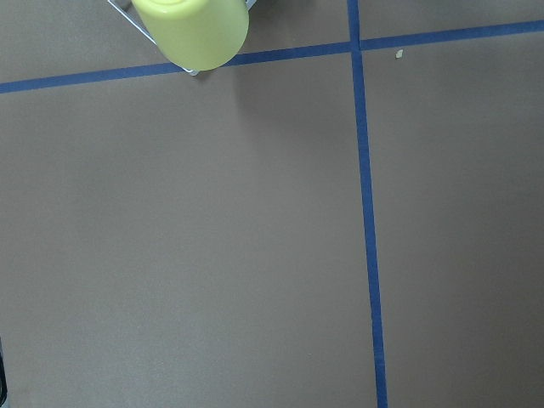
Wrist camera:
Find the distance between the spot at x=271, y=343 and the camera.
Answer: 39 cm
From the camera's point of view, is the spot at x=35, y=65 more than 20 cm away? Return a boolean.
Answer: true
Please report the distance between the lens and the spot at x=354, y=39.
Answer: 37 cm
